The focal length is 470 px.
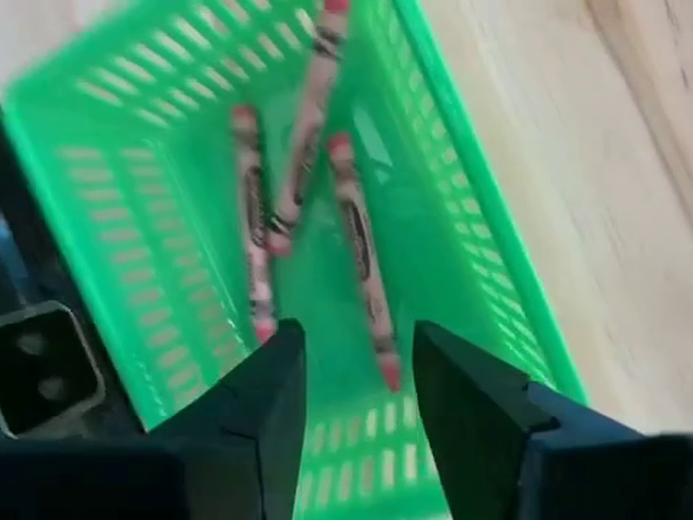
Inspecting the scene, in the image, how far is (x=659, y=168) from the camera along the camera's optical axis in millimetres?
149

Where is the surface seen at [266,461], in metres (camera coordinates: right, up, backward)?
(-0.011, -0.026, -0.060)

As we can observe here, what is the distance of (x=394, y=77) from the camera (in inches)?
6.05

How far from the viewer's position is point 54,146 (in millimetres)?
129

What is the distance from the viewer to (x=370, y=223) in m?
0.16

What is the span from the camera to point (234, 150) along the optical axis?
0.17 meters

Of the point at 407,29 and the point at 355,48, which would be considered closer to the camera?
the point at 407,29

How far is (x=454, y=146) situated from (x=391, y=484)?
92mm

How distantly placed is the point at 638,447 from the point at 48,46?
226mm

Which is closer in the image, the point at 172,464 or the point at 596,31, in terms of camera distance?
the point at 172,464

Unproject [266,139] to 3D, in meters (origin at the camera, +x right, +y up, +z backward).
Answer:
(-0.028, 0.043, -0.164)

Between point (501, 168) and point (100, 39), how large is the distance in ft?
0.41

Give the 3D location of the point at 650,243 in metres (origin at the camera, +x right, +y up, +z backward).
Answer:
(0.096, 0.005, -0.153)

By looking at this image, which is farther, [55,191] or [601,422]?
[55,191]

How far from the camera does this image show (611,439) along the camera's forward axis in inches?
2.31

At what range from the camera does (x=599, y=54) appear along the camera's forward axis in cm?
14.7

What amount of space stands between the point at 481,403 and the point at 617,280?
0.11m

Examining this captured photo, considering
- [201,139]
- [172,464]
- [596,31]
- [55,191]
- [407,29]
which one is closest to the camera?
[172,464]

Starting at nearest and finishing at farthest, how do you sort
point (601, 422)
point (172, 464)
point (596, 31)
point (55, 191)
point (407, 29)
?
point (172, 464), point (601, 422), point (407, 29), point (55, 191), point (596, 31)

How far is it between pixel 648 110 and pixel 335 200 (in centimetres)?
10.1

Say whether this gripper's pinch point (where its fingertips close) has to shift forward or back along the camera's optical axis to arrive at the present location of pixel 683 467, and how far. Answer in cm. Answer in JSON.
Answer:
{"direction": "back", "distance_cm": 7.2}

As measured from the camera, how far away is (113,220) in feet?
0.46

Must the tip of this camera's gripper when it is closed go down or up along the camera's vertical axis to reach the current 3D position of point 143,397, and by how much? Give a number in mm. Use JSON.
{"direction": "down", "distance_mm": 21}

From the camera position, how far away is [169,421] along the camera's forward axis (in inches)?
2.40

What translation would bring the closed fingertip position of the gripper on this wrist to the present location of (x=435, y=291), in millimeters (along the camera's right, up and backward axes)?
(26, 8, -54)

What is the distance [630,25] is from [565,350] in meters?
0.10

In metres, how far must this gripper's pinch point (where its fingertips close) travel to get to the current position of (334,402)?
0.07
